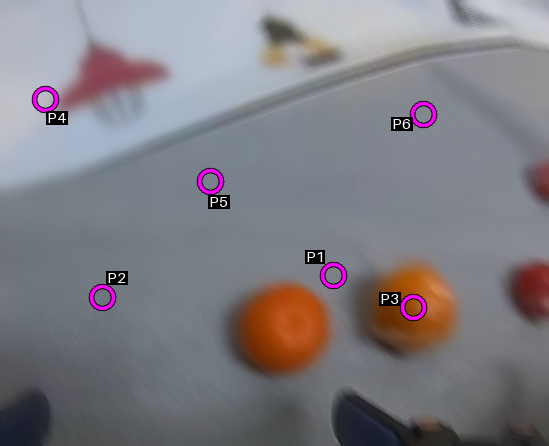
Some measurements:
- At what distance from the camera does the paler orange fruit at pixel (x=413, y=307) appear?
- 0.175 meters
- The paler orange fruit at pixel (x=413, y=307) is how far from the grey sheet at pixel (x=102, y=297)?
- 0.138 meters
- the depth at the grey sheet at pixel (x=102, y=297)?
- 0.186 meters
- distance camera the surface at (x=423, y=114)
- 0.287 meters
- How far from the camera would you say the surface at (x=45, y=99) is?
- 0.256 meters
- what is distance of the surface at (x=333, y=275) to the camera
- 0.207 meters
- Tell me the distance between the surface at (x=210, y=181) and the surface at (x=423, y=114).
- 0.160 meters
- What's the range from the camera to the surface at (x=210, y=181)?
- 0.233 meters
